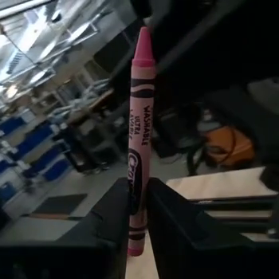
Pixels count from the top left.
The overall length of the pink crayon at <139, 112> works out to 89 millimeters.
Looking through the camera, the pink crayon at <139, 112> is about 93 millimeters away.
